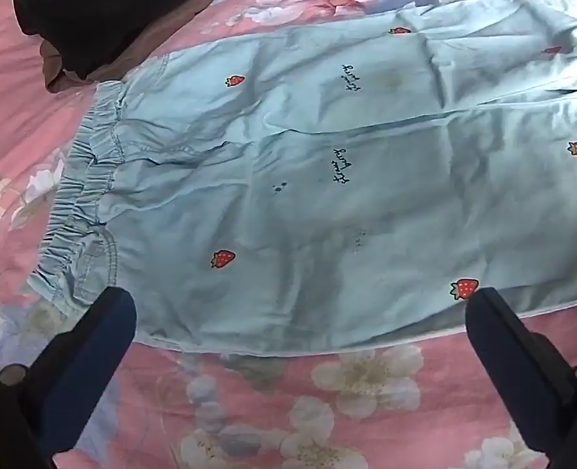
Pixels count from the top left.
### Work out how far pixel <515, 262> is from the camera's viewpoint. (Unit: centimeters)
Around 20.2 centimeters.

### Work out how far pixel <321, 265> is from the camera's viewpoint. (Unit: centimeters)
Around 23.5 centimeters.

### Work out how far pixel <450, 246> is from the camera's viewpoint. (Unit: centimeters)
Around 21.9 centimeters.

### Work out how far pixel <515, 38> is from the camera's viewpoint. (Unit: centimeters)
Around 27.7 centimeters.

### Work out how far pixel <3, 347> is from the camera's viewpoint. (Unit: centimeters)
Around 26.1 centimeters.

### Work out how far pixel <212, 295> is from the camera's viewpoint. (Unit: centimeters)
Around 23.8 centimeters.

